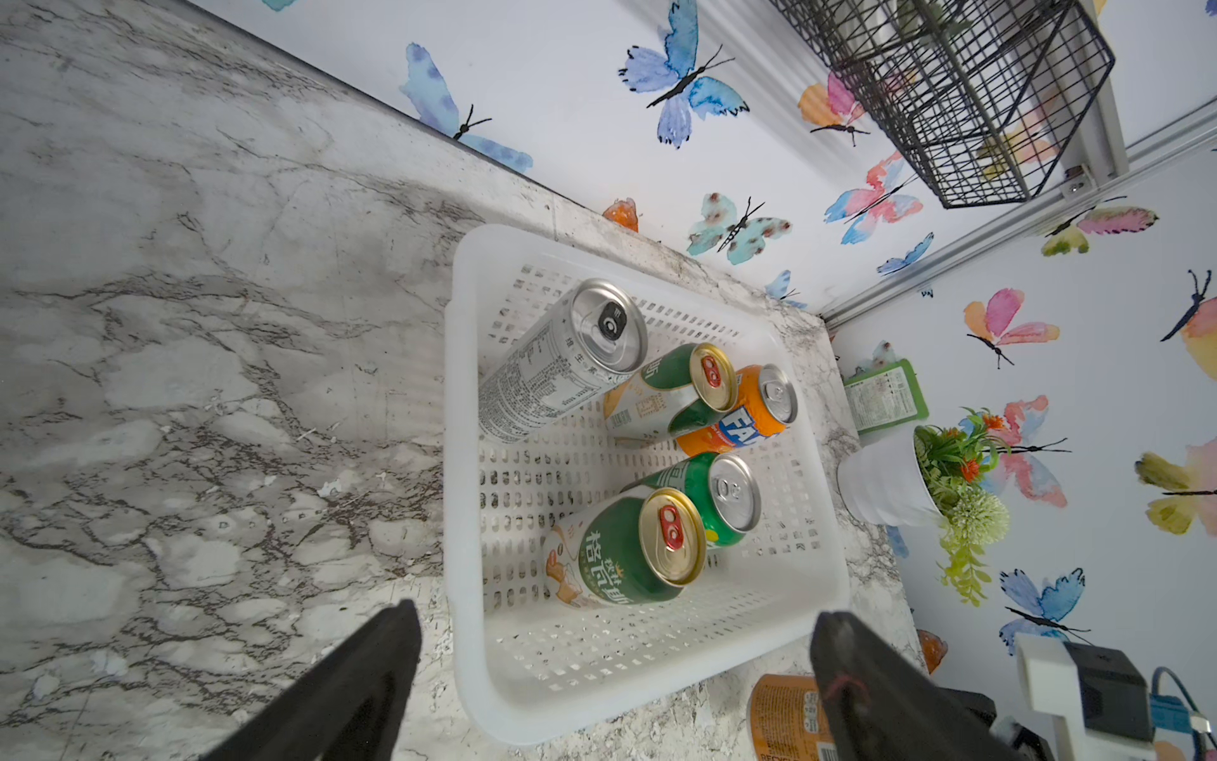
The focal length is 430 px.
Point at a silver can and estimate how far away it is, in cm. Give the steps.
Position in the image: (580, 350)
Edge pixels: (532, 326), (582, 404)
Size in pixels = sqrt((582 - 532)**2 + (404 - 326)**2) = 93 px
Physical size ~ 5.0 cm
Depth = focal length * physical size / size in pixels = 430 * 5.0 / 93 = 23.1 cm
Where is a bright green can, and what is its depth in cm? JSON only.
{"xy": [712, 477], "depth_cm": 29.8}
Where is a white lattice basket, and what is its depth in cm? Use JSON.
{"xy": [555, 667], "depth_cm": 23.3}
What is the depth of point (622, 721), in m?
0.317
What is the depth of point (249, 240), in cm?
27.5
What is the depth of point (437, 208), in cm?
36.8
